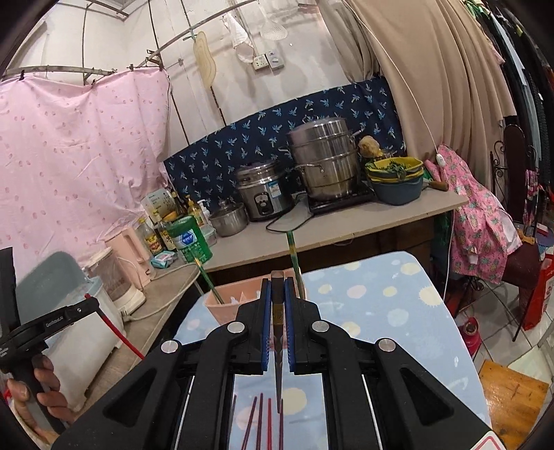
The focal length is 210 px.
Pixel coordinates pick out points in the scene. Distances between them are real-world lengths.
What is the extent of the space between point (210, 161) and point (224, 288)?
100.7 centimetres

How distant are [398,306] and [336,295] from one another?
15.8cm

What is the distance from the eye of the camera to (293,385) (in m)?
0.31

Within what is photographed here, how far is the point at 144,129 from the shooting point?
0.99 meters

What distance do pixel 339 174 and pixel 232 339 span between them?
82.8 cm

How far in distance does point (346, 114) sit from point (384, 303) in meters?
1.02

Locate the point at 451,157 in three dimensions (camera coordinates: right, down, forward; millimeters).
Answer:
(851, -371, 749)

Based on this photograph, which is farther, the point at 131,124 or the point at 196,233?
the point at 131,124

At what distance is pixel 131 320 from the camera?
537 millimetres

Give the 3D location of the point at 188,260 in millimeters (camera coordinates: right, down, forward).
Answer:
(-357, 109, 798)

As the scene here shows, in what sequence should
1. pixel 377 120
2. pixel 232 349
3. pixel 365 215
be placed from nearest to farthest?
1. pixel 232 349
2. pixel 365 215
3. pixel 377 120

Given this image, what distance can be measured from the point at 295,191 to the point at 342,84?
29.53 inches

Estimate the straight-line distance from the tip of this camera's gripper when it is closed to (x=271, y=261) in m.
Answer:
0.70

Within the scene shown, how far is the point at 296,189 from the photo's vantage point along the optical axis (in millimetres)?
1270

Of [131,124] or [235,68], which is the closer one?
[131,124]

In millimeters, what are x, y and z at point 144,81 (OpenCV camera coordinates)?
(-834, -943, 888)

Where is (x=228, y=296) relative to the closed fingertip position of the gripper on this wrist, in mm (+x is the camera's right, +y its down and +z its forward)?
(-106, 97, 299)

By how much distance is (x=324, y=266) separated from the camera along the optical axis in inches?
32.62

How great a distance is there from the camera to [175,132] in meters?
1.23

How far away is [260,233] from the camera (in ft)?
3.03

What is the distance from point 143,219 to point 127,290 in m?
0.52

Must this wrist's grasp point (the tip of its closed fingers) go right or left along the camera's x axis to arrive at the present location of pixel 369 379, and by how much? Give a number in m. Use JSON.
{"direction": "right", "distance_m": 0.033}

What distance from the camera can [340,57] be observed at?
940 millimetres

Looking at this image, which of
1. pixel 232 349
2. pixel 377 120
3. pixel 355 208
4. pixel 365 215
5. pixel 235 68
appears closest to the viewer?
pixel 232 349

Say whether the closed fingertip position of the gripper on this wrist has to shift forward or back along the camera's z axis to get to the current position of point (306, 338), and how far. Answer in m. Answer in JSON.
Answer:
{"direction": "back", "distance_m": 0.054}

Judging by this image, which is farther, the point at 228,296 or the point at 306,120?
the point at 306,120

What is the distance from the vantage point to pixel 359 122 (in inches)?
39.97
